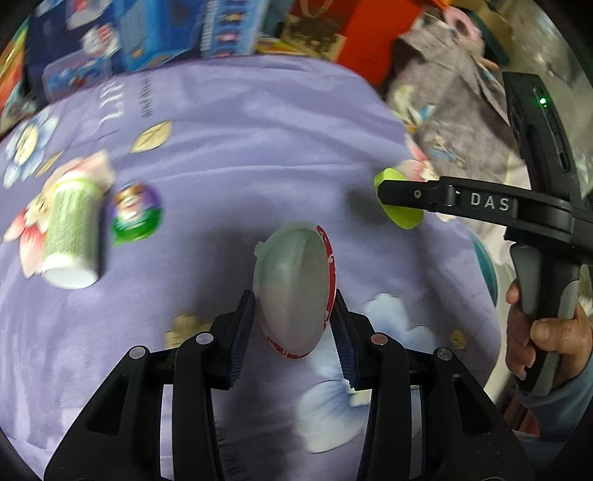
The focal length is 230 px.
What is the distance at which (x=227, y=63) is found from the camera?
27.9cm

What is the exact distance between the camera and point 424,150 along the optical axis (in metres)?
0.51

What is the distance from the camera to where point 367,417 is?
145 mm

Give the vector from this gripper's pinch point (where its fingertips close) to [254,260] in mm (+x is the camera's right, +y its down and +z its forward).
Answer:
(-29, -18, 59)

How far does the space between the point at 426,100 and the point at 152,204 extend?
61.6 cm

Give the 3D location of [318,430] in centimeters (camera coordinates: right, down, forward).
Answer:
(2.3, 15.0, 13.2)

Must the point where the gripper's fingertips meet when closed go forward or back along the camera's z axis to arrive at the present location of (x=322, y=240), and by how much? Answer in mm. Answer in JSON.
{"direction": "back", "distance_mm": 22}

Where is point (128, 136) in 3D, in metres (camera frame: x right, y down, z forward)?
(-0.206, -0.133, 0.214)

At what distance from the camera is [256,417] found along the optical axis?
0.420 feet

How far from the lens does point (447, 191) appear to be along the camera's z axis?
0.09m

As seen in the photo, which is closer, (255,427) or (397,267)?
(255,427)

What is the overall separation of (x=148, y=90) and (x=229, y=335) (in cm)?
33.8

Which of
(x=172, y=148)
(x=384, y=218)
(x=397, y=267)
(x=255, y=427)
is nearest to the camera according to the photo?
(x=255, y=427)

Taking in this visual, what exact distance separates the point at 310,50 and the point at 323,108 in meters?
0.36

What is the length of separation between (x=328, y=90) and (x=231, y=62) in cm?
18.1

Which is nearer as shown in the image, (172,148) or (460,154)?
(172,148)

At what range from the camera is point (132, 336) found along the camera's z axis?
0.13 metres

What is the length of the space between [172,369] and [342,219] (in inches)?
8.31

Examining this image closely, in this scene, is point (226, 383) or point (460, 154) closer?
point (226, 383)

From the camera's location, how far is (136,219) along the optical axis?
0.510 ft

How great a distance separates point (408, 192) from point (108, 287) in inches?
9.38

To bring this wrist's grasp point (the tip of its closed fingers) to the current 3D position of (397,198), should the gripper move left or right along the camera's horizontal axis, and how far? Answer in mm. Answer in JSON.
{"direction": "right", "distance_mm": 77}

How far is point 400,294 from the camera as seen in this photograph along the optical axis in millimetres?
212

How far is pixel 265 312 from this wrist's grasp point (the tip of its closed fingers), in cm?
2.5

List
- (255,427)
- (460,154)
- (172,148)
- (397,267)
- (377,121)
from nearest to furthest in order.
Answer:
(255,427) → (172,148) → (397,267) → (377,121) → (460,154)

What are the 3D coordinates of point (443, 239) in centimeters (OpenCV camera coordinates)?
(22.1, -0.1, 27.4)

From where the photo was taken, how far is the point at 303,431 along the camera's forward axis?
0.13 meters
